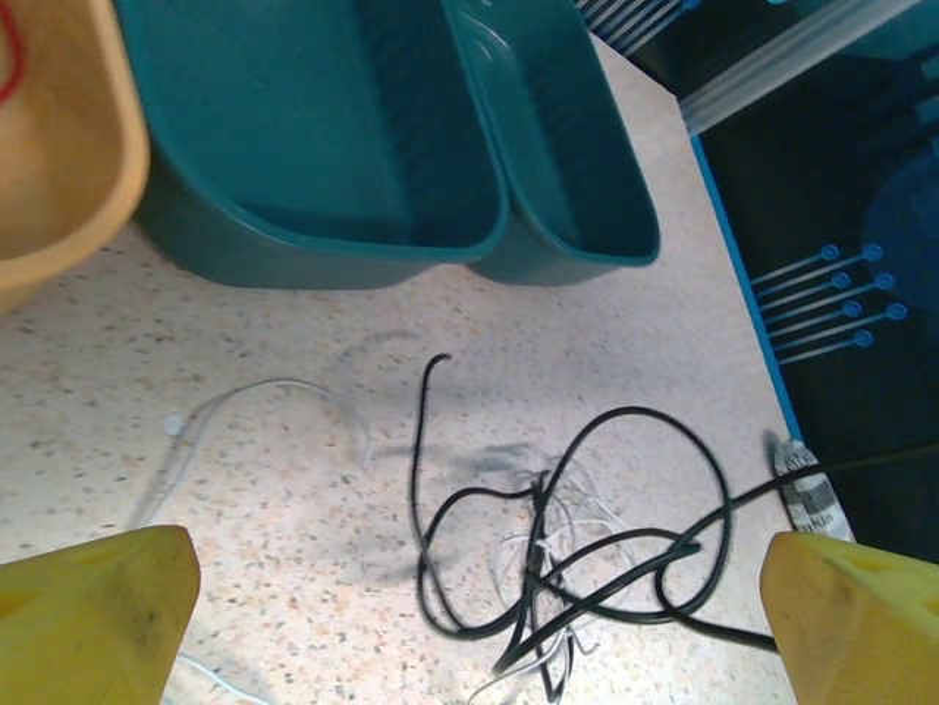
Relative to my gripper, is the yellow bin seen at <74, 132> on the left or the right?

left

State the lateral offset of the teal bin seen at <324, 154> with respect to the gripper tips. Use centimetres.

7.9 left

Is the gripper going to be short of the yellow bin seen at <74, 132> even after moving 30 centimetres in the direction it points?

No.

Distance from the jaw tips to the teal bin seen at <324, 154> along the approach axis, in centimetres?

23.5

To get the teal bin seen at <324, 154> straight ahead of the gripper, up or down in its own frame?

up

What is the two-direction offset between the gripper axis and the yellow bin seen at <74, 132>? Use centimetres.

12.8 left, 5.3 up

